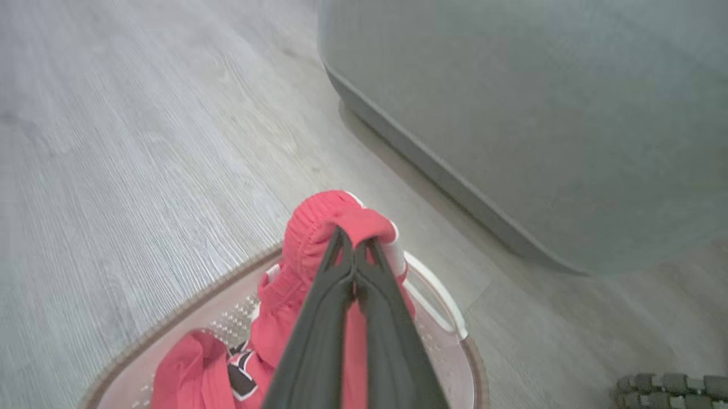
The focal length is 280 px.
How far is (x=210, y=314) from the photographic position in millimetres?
260

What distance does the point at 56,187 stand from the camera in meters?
0.430

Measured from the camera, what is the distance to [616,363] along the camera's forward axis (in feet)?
1.332

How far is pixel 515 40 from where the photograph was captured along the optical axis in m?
0.257

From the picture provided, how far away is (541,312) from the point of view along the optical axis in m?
0.435

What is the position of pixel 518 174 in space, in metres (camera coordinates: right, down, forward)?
(0.182, -0.024, 0.318)

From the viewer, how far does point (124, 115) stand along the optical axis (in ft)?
1.702

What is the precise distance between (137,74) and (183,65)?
0.307 ft

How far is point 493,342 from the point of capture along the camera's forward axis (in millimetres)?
402

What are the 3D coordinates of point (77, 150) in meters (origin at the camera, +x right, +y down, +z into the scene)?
(-0.503, -0.078, 0.469)

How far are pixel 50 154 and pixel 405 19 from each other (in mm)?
625

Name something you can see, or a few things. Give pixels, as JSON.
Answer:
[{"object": "dark ribbed wheel", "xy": [671, 386]}, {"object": "bunched red garment", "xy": [315, 226]}]

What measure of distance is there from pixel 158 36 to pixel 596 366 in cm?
109.7

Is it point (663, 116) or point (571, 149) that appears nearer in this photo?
point (663, 116)

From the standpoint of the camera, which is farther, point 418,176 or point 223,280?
point 418,176

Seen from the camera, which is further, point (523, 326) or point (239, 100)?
point (239, 100)

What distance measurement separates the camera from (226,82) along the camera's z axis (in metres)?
0.600

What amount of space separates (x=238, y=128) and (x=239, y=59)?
0.216 meters
